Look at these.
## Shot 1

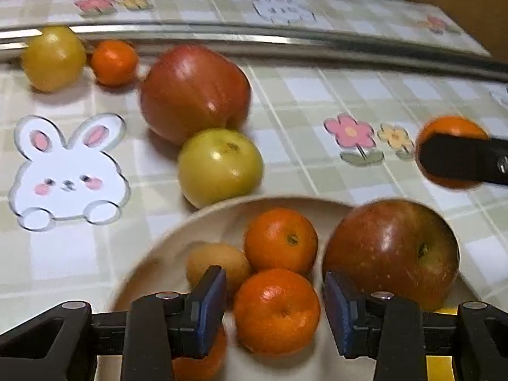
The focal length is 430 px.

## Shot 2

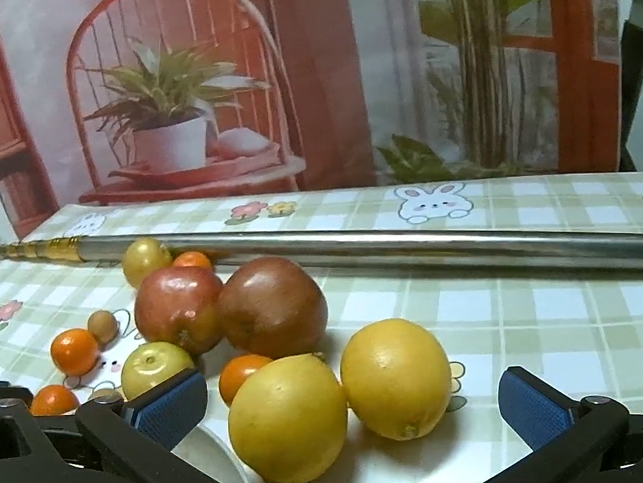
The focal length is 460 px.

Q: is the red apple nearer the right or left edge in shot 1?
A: right
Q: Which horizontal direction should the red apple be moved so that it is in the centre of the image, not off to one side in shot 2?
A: right
